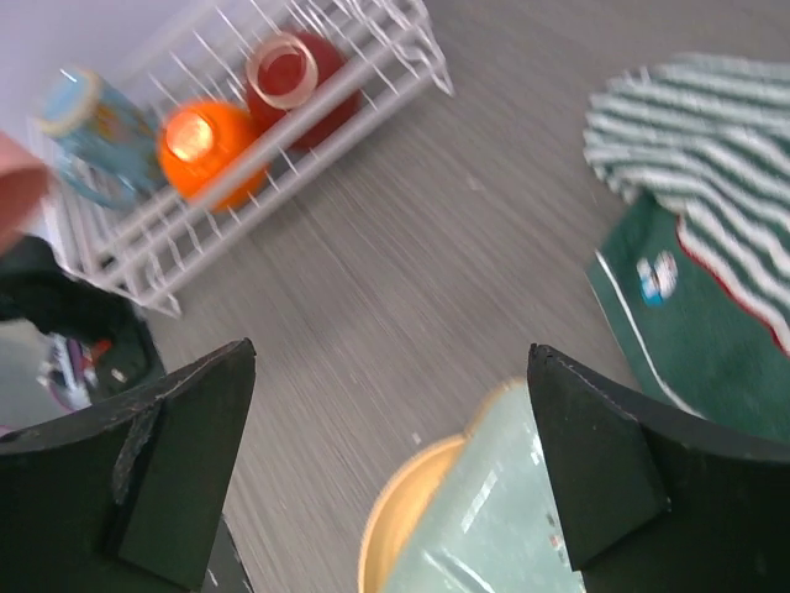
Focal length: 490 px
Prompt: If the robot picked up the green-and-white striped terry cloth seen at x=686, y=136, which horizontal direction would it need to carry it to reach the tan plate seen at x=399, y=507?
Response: Left

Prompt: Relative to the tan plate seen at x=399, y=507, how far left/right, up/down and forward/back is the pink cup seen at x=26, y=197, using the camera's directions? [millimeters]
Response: Left: 187 millimetres, then up: 210 millimetres, then back: 127 millimetres

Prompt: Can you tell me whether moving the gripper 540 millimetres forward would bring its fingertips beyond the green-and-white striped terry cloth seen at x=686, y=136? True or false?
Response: True

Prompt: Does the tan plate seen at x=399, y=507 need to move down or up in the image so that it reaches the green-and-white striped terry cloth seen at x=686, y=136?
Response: Up

